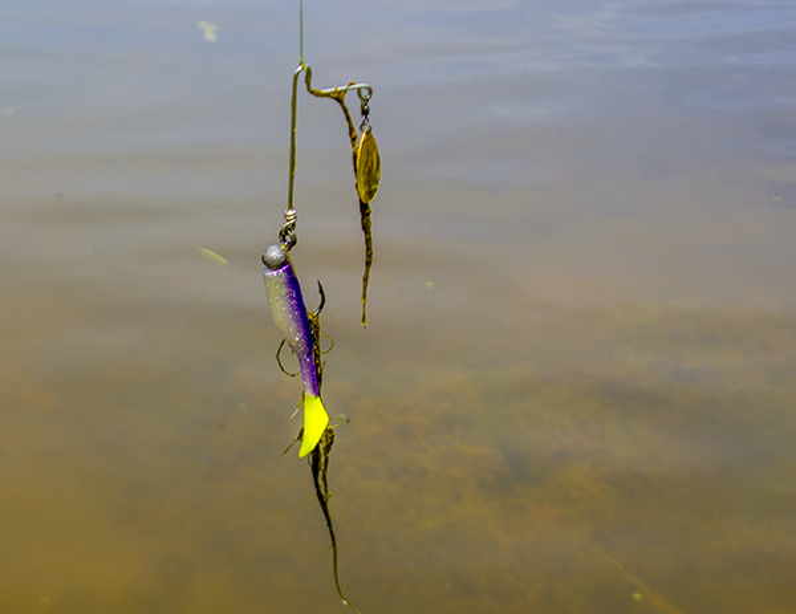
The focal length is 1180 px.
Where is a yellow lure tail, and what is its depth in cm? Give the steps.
Location: (312, 423)
Edge pixels: (305, 455), (316, 397)
Span in the image = √((316 − 305)² + (455 − 397)²) = 59 px
Real span ≈ 2.1 cm
Distance from the camera = focal length × real span ÷ span in the image = 1180 × 2.1 ÷ 59 = 42.0 cm
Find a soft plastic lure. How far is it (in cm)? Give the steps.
Location: (295, 337)
Edge pixels: (273, 247), (319, 440)
Span in the image = √((319 − 273)² + (440 − 247)²) = 198 px
Real span ≈ 6.9 cm
Distance from the camera = focal length × real span ÷ span in the image = 1180 × 6.9 ÷ 198 = 41.1 cm
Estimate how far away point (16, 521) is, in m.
0.56
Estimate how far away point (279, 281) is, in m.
0.40
